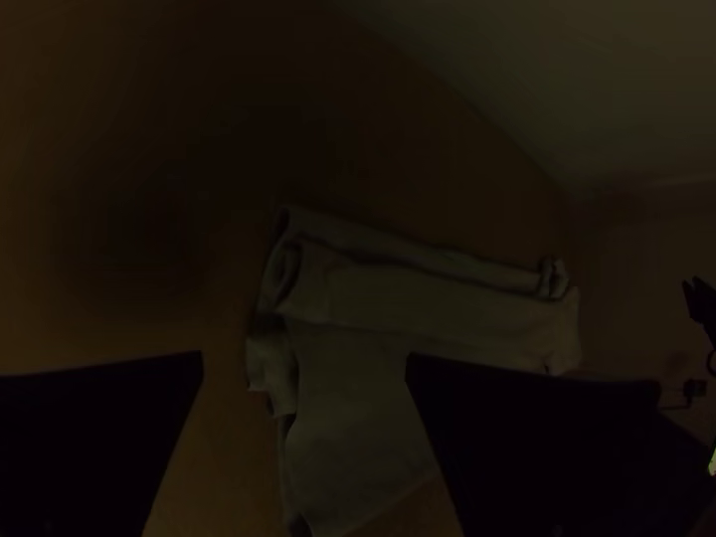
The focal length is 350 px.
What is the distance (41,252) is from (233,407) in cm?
11.3

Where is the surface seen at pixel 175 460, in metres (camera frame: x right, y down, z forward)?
(-0.079, 0.088, 0.121)

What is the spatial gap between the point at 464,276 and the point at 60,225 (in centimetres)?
29.2

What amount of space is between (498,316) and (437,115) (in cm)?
21.2

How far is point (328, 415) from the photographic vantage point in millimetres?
178

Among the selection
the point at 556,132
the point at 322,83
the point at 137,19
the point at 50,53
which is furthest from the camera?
the point at 556,132

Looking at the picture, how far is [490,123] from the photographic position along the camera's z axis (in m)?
0.439

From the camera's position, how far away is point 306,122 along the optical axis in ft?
0.649

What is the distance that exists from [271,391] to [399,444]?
0.363 ft

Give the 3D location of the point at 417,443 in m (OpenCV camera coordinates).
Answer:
(0.047, 0.125, 0.225)

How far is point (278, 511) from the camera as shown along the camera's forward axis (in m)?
0.153

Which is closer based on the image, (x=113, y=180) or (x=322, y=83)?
(x=113, y=180)

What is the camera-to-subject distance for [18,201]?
8.5 cm

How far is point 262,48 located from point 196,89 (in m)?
0.062

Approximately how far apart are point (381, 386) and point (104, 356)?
0.504ft

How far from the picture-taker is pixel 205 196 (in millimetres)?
148

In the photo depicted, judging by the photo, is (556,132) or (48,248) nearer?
(48,248)

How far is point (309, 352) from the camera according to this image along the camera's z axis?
17.3cm

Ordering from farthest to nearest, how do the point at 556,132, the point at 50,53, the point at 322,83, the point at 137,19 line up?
the point at 556,132
the point at 322,83
the point at 137,19
the point at 50,53

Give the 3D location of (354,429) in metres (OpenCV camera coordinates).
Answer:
(0.000, 0.096, 0.190)

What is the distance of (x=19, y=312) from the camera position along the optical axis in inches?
3.29

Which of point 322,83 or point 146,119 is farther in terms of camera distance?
point 322,83

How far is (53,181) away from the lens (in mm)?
97
